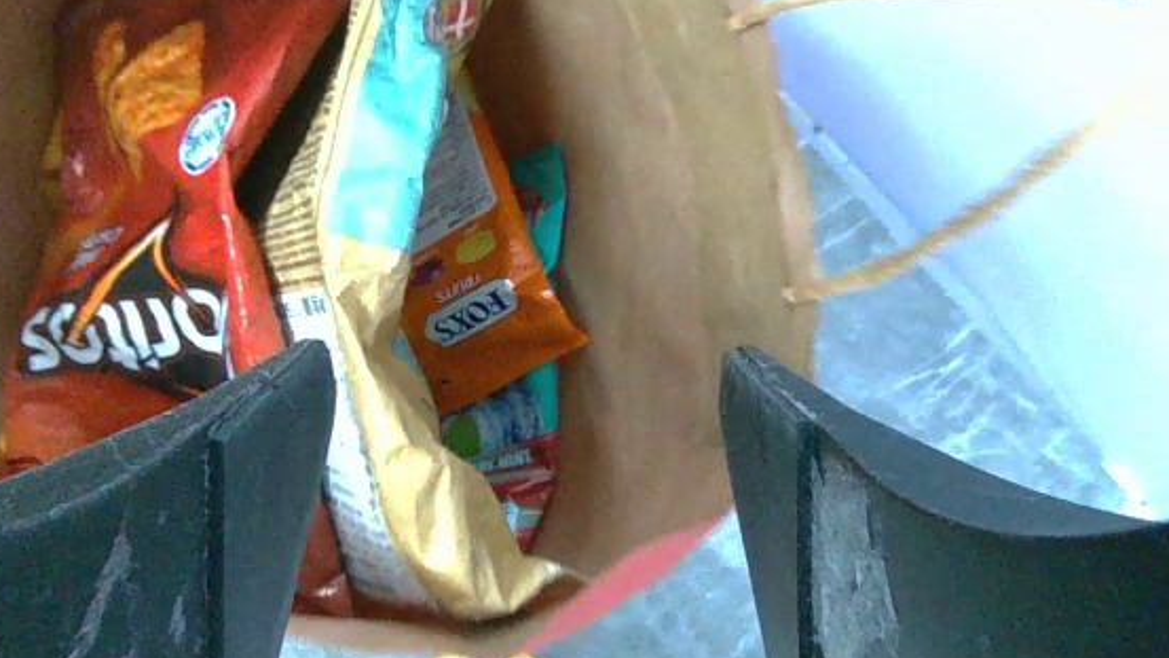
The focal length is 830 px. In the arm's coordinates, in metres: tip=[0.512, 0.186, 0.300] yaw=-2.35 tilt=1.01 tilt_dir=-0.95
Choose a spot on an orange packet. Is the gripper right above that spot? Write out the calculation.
Orange packet: pixel (485, 316)
Going straight down, the gripper lands at: (431, 346)
Error right in the image: about 0.018 m
Error up in the image: about 0.011 m
Image right, in the arm's axes = (cos(yaw), sin(yaw)) = (cos(-2.35), sin(-2.35)) = (-0.703, -0.711)
Image up, in the arm's axes = (-sin(yaw), cos(yaw)) = (0.711, -0.703)
Move = error right * image right + error up * image up = 0.018 * (-0.703, -0.711) + 0.011 * (0.711, -0.703) = (-0.005, -0.021) m
New position = tip + move = (0.512, 0.186) + (-0.005, -0.021) = (0.507, 0.165) m
Distance to move = sqrt((-0.005)^2 + (-0.021)^2) = 0.022 m
Lined up (within 0.02 m)? 0.022 >= 0.02, so no
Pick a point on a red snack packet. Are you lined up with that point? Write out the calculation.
Red snack packet: pixel (151, 305)
Going straight down, the gripper lands at: (431, 346)
Error right in the image: about -0.095 m
Error up in the image: about 0.013 m
Image right, in the arm's axes = (cos(yaw), sin(yaw)) = (cos(-2.35), sin(-2.35)) = (-0.703, -0.711)
Image up, in the arm's axes = (-sin(yaw), cos(yaw)) = (0.711, -0.703)
Move = error right * image right + error up * image up = -0.095 * (-0.703, -0.711) + 0.013 * (0.711, -0.703) = (0.076, 0.058) m
New position = tip + move = (0.512, 0.186) + (0.076, 0.058) = (0.588, 0.244) m
Distance to move = sqrt(0.076^2 + 0.058^2) = 0.096 m
Lined up (within 0.02 m)? 0.096 >= 0.02, so no
